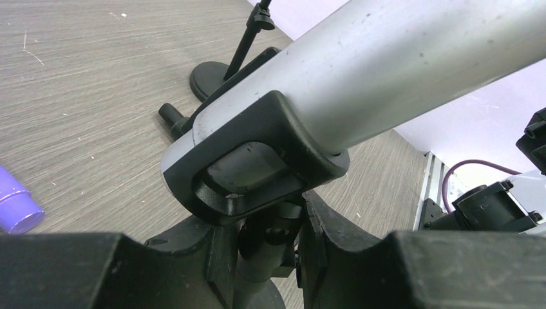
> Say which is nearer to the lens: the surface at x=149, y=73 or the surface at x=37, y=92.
surface at x=37, y=92
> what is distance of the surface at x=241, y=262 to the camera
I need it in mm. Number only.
120
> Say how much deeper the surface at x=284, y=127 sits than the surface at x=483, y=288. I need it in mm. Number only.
40
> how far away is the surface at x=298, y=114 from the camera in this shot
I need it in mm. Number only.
72
